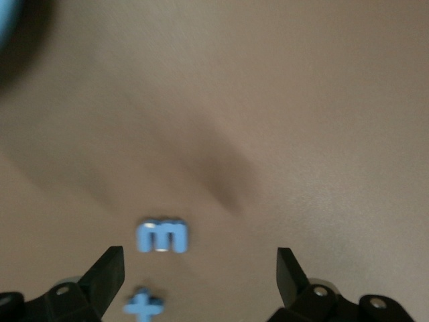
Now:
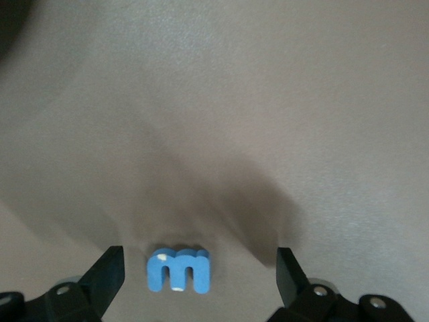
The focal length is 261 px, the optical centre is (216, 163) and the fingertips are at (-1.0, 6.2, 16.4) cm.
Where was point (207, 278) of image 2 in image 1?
[185, 241]
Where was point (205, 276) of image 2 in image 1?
[184, 239]
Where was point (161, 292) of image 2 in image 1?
[148, 252]
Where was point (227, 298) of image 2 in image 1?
[201, 256]
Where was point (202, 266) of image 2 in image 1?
[181, 231]
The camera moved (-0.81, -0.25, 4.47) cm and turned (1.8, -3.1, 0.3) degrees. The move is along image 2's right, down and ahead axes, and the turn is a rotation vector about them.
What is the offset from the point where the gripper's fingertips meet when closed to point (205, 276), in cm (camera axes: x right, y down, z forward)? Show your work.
Same point in image 1: (184, 239)
Lens distortion: small
Without the rotation = (184, 239) rotated by (-1.8, 3.1, -0.3) degrees = (198, 248)
Disparity in y = 248 - 276 = -28 px
Pixels from centre = 248 - 163 = 85 px
Depth = (focal length * move down - pixels from centre * move ahead) / disparity = (261 * (-0.25) - 85 * 4.47) / (-28) = (-65.25 - 379.95) / (-28) = -445.2 / (-28) = 15.9 cm
Right of the camera = (x - centre x) * depth / focal length = (205 - 216) * 15.9 / 261 = -0.7 cm
Down from the camera = (y - centre y) * depth / focal length = (276 - 163) * 15.9 / 261 = 6.9 cm
Offset = (right, down, depth) - fingertips = (-0.7, 6.9, 15.9) - (-1.0, 6.2, 16.4) = (0.3, 0.7, -0.5) cm
Between the fingers? yes
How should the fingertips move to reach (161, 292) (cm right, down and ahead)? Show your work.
Same point in image 1: (148, 252)
Lens distortion: small
Without the rotation = (148, 252) rotated by (-1.8, 3.1, -0.3) degrees = (163, 260)
Disparity in y = 260 - 292 = -32 px
Pixels from centre = 260 - 163 = 97 px
Depth = (focal length * move down - pixels from centre * move ahead) / disparity = (261 * (-0.25) - 97 * 4.47) / (-32) = (-65.25 - 433.59) / (-32) = -498.84 / (-32) = 15.6 cm
Right of the camera = (x - centre x) * depth / focal length = (161 - 216) * 15.6 / 261 = -3.3 cm
Down from the camera = (y - centre y) * depth / focal length = (292 - 163) * 15.6 / 261 = 7.7 cm
Offset = (right, down, depth) - fingertips = (-3.3, 7.7, 15.6) - (-1.0, 6.2, 16.4) = (-2.3, 1.5, -0.8) cm
Between the fingers? maybe
